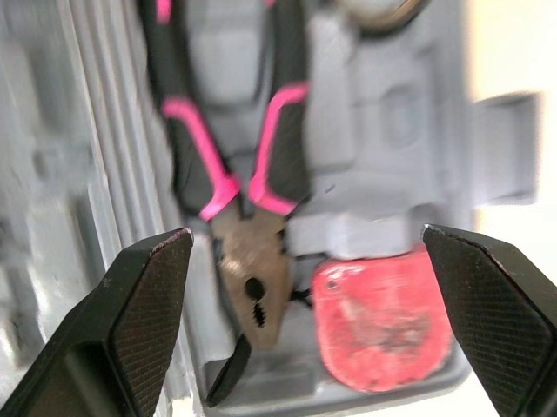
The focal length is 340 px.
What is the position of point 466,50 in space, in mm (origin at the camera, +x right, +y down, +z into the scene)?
(74, -63, 133)

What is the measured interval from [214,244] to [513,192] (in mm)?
115

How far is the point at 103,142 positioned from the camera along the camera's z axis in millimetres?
121

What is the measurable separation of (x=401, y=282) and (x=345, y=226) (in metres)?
0.033

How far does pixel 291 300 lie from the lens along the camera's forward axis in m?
0.146

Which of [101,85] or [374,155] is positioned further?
[374,155]

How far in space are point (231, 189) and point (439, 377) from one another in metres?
0.120

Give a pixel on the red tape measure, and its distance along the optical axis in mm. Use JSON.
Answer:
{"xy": [379, 313], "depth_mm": 138}

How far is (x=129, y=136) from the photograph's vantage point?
12.2 cm

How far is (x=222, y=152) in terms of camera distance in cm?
13.6

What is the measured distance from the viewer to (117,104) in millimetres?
120

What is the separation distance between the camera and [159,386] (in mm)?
74

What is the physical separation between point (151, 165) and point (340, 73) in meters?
0.081

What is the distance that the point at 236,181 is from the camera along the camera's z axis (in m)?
0.134

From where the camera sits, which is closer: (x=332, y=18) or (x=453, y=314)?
(x=453, y=314)

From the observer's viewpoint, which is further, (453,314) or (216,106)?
(216,106)

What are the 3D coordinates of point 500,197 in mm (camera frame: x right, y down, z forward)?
(83, -4, 127)

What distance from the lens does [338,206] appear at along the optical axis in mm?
141
